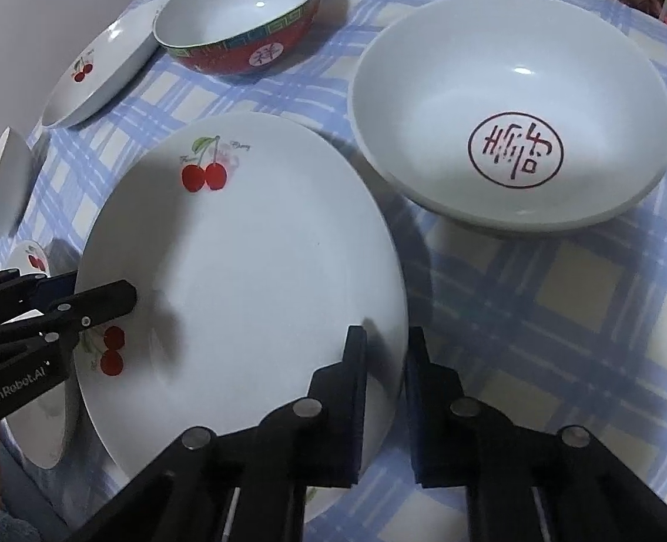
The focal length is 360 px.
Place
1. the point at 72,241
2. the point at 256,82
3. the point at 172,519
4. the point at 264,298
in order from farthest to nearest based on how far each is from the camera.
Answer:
the point at 72,241 > the point at 256,82 > the point at 264,298 > the point at 172,519

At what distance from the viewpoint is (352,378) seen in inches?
3.74

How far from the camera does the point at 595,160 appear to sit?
0.368ft

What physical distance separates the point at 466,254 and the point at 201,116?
0.610ft

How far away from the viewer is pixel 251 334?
0.158 meters

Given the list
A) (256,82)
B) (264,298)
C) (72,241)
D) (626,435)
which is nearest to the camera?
(626,435)

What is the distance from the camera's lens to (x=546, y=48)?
0.367 feet

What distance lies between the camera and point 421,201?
0.094 metres

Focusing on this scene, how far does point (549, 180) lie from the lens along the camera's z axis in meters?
0.121

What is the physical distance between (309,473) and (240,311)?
0.340ft

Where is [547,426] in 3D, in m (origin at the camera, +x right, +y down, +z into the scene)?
(0.074, 0.058, 0.105)

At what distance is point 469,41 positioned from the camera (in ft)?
0.411

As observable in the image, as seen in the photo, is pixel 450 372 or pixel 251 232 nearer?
pixel 450 372

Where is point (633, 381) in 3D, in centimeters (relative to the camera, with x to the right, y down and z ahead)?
(10.6, 4.3, 9.3)

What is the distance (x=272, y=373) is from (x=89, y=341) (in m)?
0.118

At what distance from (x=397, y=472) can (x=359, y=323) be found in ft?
0.202

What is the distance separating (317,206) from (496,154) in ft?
0.256

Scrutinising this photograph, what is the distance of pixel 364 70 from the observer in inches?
4.66

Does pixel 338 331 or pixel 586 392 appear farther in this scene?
pixel 338 331

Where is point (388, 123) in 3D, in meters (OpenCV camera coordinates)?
(0.020, -0.057, 0.130)

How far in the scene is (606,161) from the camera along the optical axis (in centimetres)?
10.7

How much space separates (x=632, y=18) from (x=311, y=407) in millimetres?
279

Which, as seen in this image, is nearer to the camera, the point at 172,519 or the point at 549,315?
the point at 172,519
